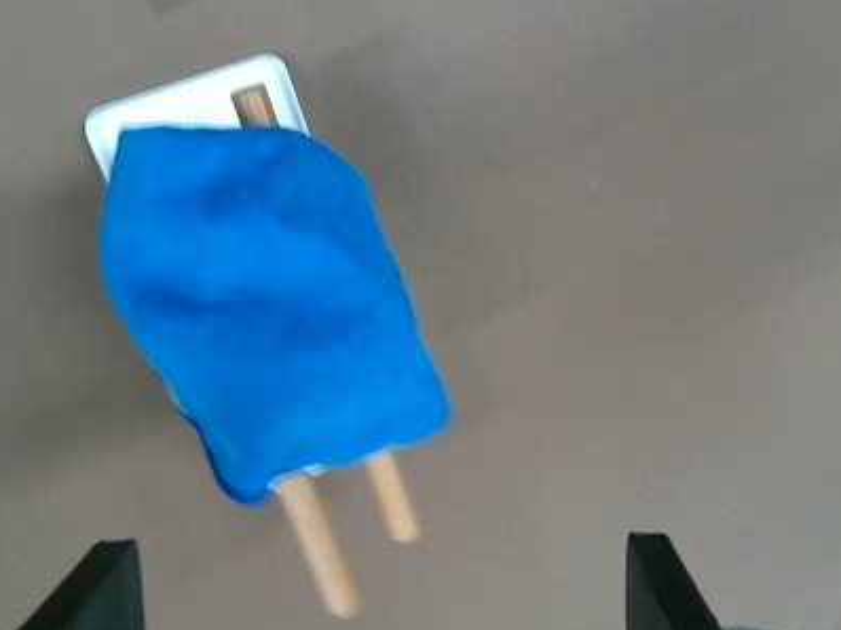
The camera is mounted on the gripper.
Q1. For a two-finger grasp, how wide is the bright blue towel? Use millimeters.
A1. 106 mm

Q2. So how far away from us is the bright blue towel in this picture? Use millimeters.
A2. 309 mm

